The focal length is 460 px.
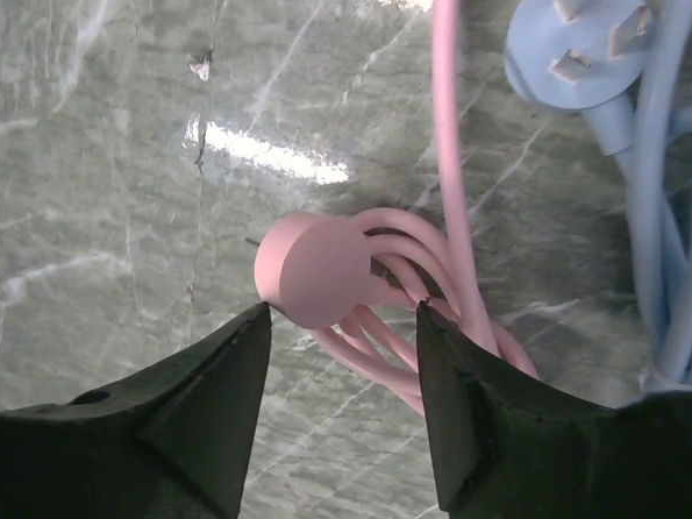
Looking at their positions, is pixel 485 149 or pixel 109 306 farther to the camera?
pixel 109 306

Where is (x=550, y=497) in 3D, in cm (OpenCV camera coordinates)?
(2.2, 2.6, 4.8)

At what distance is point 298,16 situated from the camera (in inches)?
6.04

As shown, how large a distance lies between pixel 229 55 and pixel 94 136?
7.9 cm

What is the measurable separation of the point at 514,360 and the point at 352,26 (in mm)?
131

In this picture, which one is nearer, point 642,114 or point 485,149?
point 642,114

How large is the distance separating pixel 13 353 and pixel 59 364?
1.50 inches

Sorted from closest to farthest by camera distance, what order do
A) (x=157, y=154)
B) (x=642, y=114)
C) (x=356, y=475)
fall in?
(x=642, y=114) → (x=157, y=154) → (x=356, y=475)

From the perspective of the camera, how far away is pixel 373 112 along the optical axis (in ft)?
0.522

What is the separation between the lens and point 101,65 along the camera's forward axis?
0.185 metres

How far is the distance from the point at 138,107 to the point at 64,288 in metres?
0.122

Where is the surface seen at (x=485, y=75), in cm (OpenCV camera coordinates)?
(4.4, -5.9, 14.3)

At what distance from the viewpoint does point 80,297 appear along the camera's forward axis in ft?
0.825

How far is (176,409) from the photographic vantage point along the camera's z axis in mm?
76

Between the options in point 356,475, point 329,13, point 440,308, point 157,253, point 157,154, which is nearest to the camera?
point 329,13

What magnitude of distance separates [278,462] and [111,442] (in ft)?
0.731

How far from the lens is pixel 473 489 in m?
0.070

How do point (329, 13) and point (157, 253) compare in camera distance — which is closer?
point (329, 13)

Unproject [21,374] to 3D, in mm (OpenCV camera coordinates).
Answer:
(-214, 76, 304)

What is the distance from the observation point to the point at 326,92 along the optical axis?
0.161 meters

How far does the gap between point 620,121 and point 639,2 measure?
0.092 feet

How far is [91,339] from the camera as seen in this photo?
10.40 inches

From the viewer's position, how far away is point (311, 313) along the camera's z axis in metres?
0.141
